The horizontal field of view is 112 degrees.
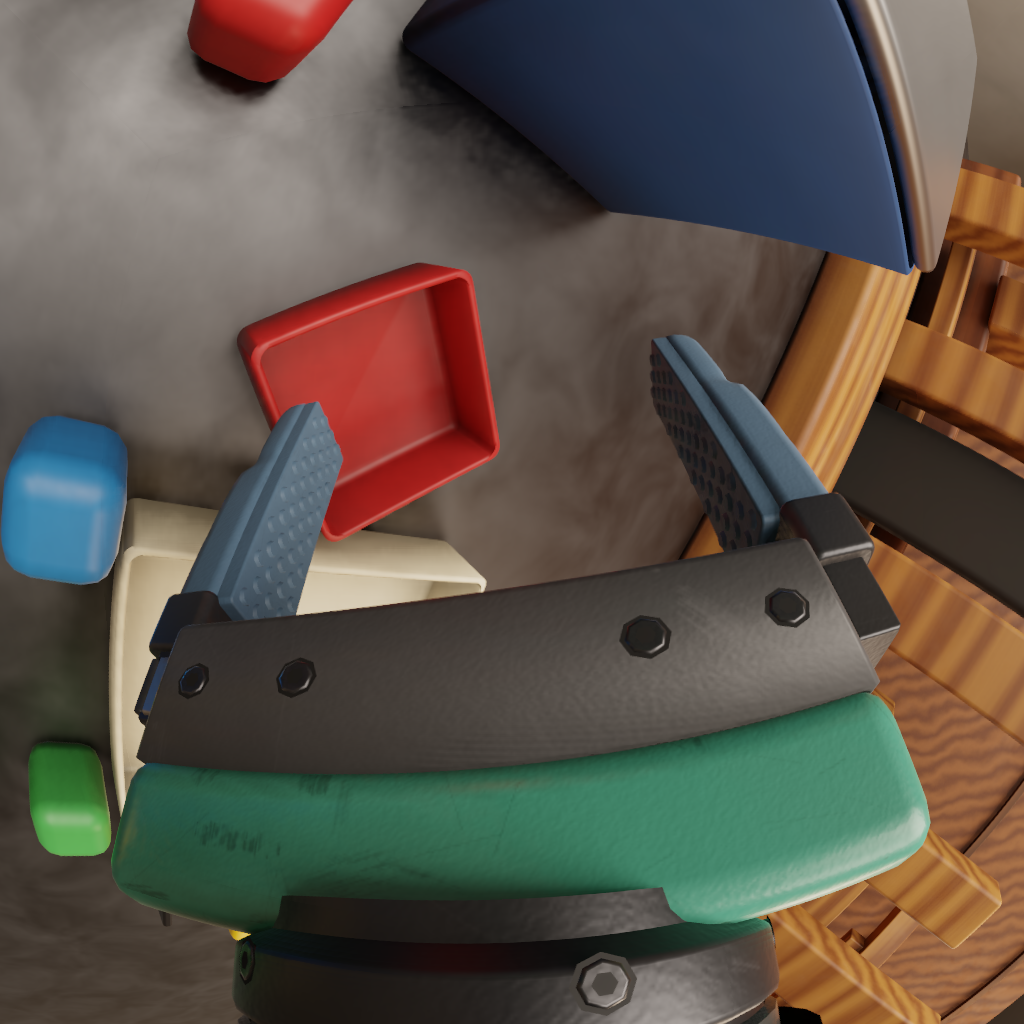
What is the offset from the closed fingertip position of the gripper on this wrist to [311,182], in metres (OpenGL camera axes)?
(-0.055, 0.074, -0.010)

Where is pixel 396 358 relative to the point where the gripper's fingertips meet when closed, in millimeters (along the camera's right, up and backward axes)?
(-35, 27, -56)

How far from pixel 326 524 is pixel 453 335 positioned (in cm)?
7.6

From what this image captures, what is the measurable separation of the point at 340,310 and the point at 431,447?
0.075 m

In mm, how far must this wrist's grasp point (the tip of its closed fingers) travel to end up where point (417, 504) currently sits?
105

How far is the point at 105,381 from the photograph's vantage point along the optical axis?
0.118 meters

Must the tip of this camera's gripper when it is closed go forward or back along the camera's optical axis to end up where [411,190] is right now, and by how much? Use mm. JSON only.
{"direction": "forward", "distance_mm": 30}

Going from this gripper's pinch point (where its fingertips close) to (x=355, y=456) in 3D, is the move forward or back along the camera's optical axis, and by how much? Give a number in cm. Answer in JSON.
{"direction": "forward", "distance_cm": 6.5}

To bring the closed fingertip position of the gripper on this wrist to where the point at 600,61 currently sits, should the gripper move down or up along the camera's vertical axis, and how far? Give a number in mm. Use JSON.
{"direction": "up", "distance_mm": 87}

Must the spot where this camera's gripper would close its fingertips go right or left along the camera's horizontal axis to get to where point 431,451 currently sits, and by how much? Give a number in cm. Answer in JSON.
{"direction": "left", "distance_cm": 2.4}

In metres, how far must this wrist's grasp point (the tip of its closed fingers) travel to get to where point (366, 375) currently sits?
0.072

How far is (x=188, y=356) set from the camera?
132mm

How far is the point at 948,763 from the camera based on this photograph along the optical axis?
0.754 metres

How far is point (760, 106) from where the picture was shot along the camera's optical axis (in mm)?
85

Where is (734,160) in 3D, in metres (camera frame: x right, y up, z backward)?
(0.062, 0.098, -0.114)

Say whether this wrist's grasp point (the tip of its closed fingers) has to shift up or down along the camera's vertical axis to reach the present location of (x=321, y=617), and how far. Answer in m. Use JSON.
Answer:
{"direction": "down", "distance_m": 0.038}

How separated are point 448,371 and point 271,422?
71mm

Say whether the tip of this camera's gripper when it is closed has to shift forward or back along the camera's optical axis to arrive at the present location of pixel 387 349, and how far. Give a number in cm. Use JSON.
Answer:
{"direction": "forward", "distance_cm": 5.2}

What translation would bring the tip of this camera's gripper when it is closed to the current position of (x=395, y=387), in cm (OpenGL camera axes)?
(-3.6, 1.8, -6.2)

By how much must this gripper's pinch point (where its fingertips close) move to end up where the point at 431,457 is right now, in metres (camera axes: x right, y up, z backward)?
(-0.024, -0.006, -0.072)
